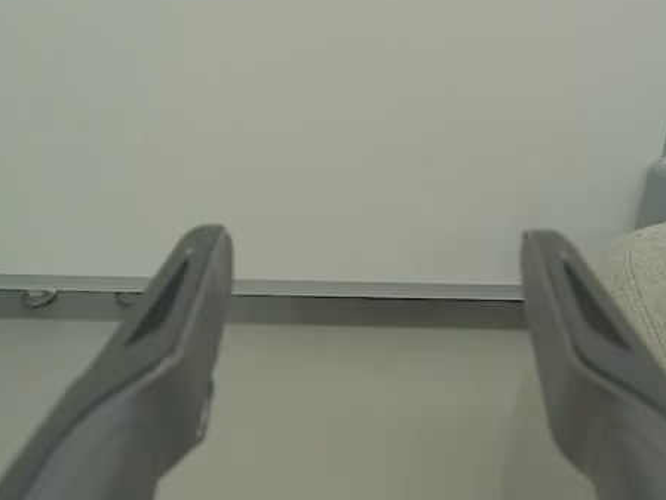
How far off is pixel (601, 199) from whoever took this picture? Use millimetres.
About 701 millimetres
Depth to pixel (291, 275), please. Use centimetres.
About 77.6 centimetres
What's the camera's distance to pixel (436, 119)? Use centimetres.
About 66.0 centimetres
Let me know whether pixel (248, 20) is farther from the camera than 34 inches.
No
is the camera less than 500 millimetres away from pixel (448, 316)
No
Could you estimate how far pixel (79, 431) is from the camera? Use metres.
About 0.077 metres
